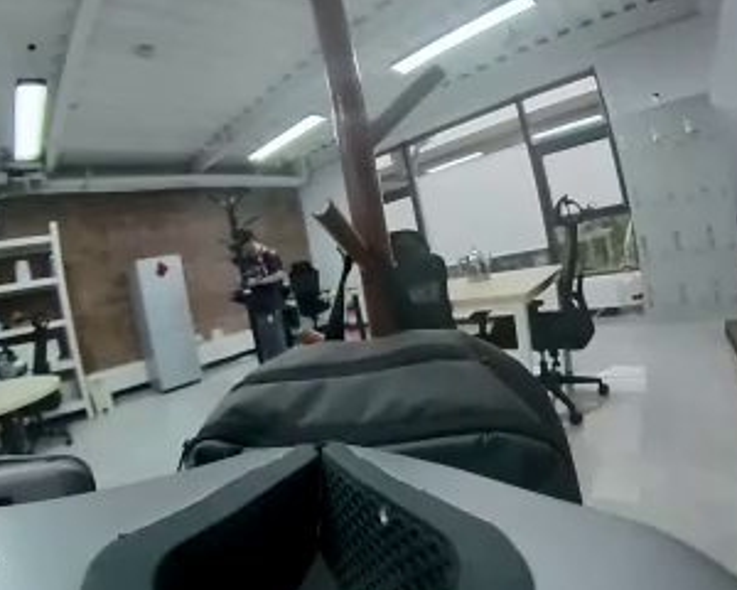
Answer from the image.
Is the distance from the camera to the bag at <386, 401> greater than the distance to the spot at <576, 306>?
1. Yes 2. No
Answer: 2
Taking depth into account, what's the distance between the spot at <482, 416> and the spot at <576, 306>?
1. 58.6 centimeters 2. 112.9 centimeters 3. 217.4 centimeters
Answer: 3
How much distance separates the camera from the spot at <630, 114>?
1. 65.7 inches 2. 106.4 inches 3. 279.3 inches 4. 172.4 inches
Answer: 2
